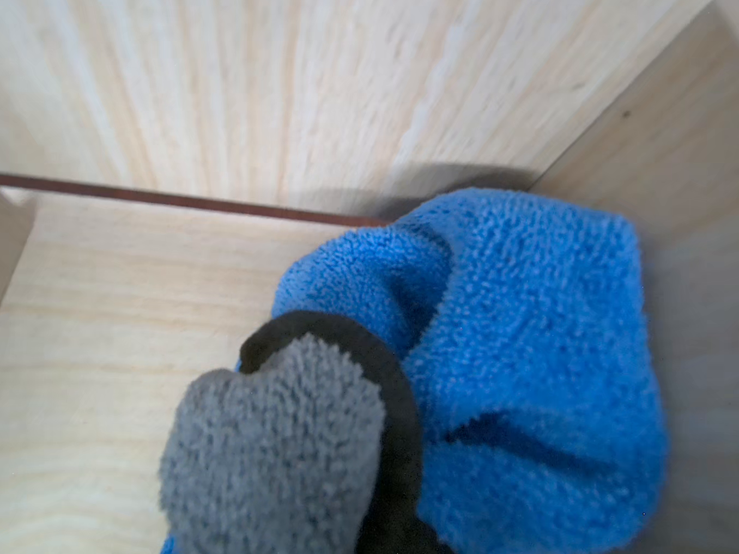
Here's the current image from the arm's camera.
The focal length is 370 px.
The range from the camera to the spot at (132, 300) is 12.7 cm.
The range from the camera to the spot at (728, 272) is 7.1 cm.
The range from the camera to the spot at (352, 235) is 8.5 cm.
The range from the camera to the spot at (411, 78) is 8.8 cm.
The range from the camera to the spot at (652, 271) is 8.4 cm.
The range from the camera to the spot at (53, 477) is 10.3 cm.
